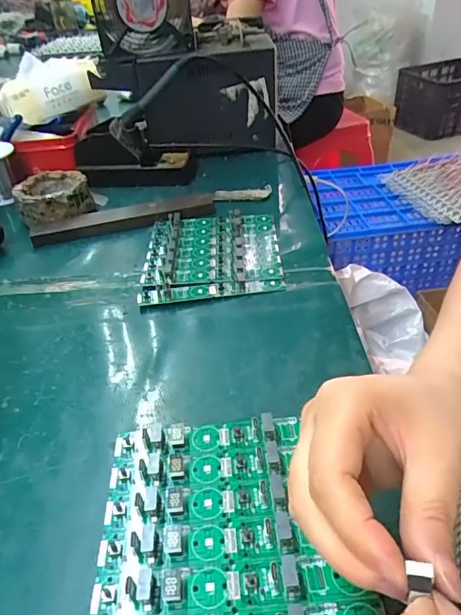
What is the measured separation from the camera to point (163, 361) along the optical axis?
37.6 centimetres

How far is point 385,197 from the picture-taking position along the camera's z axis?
127.7 centimetres

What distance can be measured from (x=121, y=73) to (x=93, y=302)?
0.345m

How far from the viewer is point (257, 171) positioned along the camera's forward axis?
661 mm

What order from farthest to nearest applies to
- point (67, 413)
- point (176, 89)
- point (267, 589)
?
point (176, 89), point (67, 413), point (267, 589)

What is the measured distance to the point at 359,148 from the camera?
1.702 meters

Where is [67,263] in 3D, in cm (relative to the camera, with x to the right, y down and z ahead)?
(-17.3, -4.7, 49.2)

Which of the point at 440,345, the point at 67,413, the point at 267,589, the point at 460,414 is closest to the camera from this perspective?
the point at 460,414

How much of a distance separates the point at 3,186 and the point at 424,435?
22.92 inches

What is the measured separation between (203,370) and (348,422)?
194mm

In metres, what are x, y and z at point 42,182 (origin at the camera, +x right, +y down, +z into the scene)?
(-0.235, -0.156, 0.580)

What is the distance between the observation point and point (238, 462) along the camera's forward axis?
28.0 cm

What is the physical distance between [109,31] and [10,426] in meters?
0.505

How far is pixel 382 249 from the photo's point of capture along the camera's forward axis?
1170 mm

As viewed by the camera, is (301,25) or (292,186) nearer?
(292,186)

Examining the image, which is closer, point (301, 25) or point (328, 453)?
point (328, 453)

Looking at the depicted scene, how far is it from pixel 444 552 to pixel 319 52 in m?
1.546

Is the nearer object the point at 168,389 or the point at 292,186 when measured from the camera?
the point at 168,389

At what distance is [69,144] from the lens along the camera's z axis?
0.628m

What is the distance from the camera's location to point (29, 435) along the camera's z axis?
1.068 feet

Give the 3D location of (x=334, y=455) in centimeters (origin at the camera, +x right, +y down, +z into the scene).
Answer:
(3.9, 5.6, 17.6)

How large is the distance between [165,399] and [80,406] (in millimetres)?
63

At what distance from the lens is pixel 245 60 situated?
62.1cm
